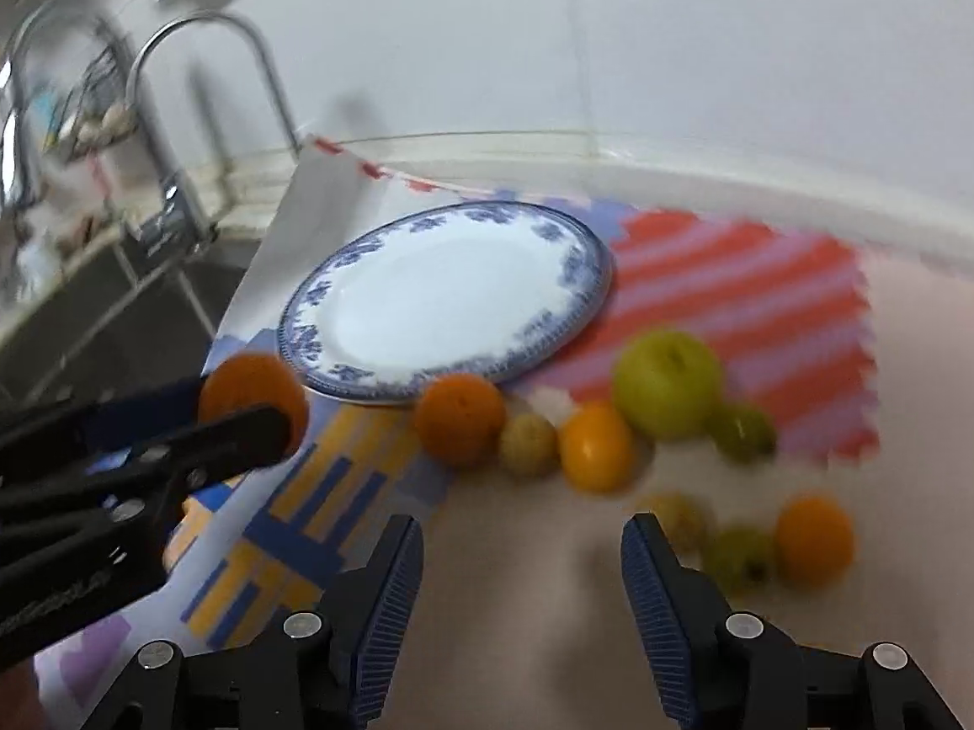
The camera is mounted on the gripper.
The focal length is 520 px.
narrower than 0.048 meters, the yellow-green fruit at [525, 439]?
Yep
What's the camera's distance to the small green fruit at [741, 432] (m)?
Approximately 0.200 meters
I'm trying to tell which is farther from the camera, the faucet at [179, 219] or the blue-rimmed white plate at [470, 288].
The faucet
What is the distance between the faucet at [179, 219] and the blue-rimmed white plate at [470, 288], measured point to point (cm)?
Approximately 44.6 centimeters
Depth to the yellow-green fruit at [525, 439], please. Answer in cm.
Approximately 21.2 centimeters
